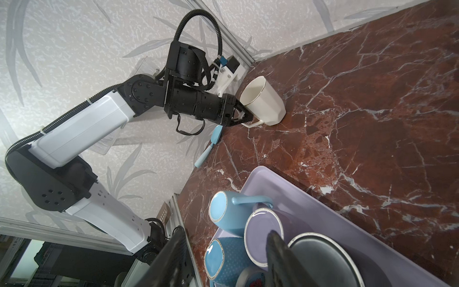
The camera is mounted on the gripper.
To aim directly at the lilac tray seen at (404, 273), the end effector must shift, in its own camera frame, down.
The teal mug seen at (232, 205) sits 0.220 meters from the gripper's fingertips.
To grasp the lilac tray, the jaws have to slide right.
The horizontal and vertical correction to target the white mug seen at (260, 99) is 0.093 meters right and 0.005 meters up.
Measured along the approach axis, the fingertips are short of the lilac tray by 0.037 meters.
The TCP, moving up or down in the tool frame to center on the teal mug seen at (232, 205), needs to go 0.147 meters down.
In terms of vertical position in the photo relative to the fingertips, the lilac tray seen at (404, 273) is further down.
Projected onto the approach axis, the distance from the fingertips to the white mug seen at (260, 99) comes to 0.327 meters.
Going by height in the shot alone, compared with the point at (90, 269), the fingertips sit higher.
